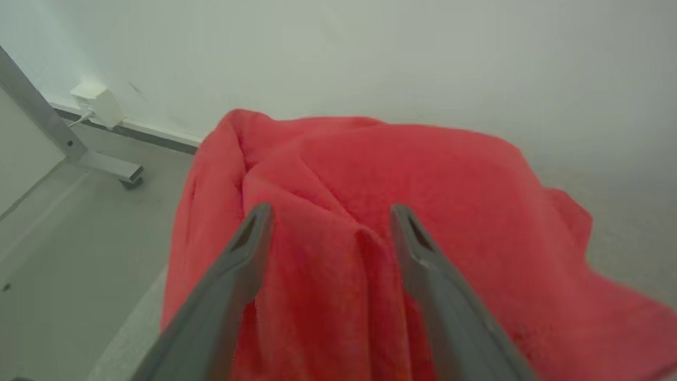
Would the spot at pixel x=61, y=252 be farther from the viewpoint than the spot at pixel x=392, y=79? Write 1 for yes and 0 for no. 1
Would the spot at pixel x=56, y=222 be farther from the viewpoint than the spot at pixel x=550, y=146? Write 1 for yes and 0 for no. 1
Under 90cm from the camera, the spot at pixel x=5, y=150? Write 1 for yes and 0 for no. 1
Can you tell how far the spot at pixel x=196, y=8 is from the camera? A rough figure will do. Reply in plain English. Roughly 46cm.
how far apart the spot at pixel x=61, y=252 and the spot at pixel x=550, y=146
A rough figure will do. Reply in plain English. Looks like 95cm.
